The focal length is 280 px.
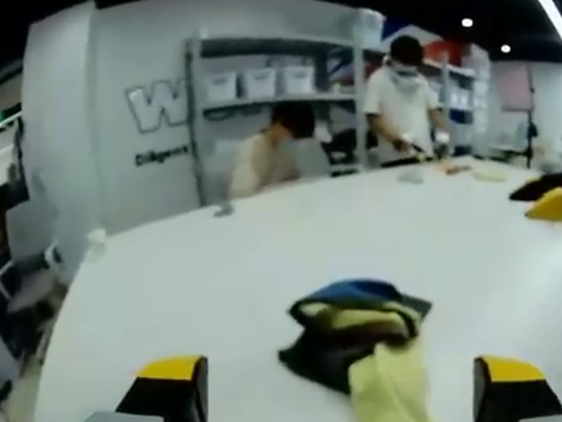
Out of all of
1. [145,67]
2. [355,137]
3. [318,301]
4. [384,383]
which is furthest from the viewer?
[355,137]

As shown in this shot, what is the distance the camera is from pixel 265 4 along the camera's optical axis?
2.461 metres

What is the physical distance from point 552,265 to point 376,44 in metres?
2.900

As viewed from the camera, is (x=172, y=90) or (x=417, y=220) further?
(x=172, y=90)

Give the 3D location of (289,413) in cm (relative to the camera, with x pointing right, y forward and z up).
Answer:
(-0.2, 26.1, -22.8)

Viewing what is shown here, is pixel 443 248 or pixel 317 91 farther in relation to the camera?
pixel 317 91

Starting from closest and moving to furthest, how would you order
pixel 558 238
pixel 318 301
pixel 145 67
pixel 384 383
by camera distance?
pixel 384 383 < pixel 318 301 < pixel 558 238 < pixel 145 67

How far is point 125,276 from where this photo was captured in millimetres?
645

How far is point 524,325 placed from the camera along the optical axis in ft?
0.936

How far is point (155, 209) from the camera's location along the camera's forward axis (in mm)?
2536

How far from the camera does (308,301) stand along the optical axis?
1.146 ft

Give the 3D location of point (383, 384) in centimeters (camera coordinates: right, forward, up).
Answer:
(10.6, 25.4, -19.3)

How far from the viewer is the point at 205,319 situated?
1.485ft

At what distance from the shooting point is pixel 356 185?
119.9 cm

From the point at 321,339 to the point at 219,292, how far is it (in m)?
0.261

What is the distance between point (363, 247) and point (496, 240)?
0.356m

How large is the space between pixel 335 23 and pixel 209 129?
6.510 ft

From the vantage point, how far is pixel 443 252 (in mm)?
548

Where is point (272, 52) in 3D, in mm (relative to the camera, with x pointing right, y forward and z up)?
(-164, 2543, 1613)

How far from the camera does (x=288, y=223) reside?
32.98 inches

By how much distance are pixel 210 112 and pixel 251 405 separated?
270.2cm

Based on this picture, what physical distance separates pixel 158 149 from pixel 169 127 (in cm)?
22.9

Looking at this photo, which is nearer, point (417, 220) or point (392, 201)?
point (417, 220)
